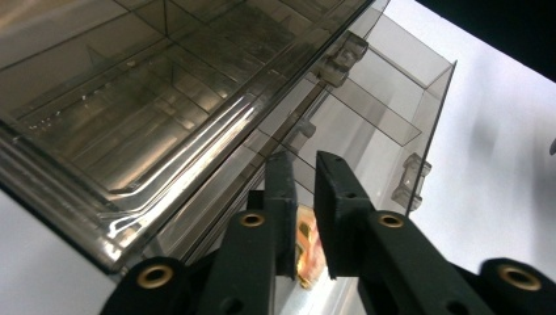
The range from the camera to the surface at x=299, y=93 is 0.120 metres.
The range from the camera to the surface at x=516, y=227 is 0.227 metres.
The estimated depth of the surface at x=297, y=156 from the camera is 0.203 metres.
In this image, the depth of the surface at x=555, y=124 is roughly 0.320 metres.
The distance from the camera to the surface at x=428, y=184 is 0.224 metres.
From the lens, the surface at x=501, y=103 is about 0.312 metres away.
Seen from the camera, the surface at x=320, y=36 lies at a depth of 0.107 metres.
